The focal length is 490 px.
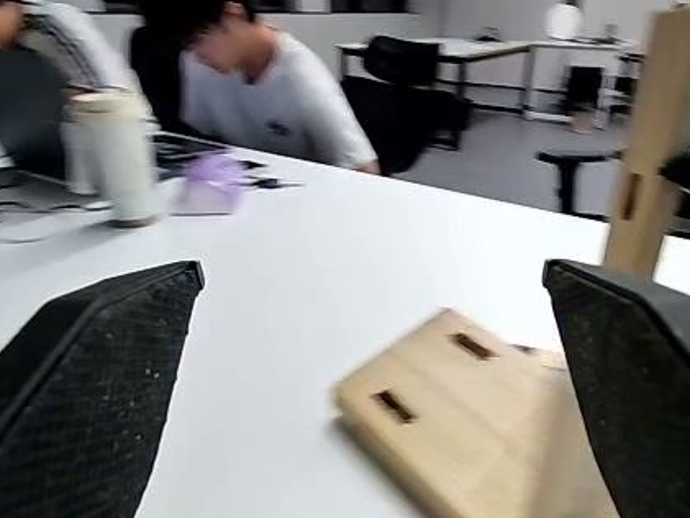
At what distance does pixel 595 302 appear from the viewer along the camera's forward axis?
7.8 cm

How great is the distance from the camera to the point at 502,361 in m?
0.401

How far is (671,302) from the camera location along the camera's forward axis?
0.068 metres

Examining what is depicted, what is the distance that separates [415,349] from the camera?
414mm

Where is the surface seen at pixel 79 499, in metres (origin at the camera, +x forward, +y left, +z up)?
(0.062, 0.032, -0.029)

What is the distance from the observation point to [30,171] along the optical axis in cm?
91.6

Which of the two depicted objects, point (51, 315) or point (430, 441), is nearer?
point (51, 315)

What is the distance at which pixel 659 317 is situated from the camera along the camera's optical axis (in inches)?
2.54

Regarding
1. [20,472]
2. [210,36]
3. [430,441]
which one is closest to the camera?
[20,472]

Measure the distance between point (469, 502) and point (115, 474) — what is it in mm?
287

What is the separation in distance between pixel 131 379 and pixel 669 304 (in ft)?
0.252

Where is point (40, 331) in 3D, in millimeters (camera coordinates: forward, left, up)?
(64, 38, -9)

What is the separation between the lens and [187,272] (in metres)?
0.096

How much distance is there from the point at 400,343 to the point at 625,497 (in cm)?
35.1

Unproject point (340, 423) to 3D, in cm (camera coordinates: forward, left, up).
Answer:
(40.5, 0.4, -13.3)

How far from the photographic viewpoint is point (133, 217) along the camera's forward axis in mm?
714

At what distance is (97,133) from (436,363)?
536 mm

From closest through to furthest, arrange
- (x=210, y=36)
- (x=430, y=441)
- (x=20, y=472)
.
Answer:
(x=20, y=472) < (x=430, y=441) < (x=210, y=36)

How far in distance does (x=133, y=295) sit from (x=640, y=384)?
0.236 ft

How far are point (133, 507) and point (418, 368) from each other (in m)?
0.337

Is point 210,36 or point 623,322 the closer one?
point 623,322

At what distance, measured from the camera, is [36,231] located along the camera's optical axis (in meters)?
0.717
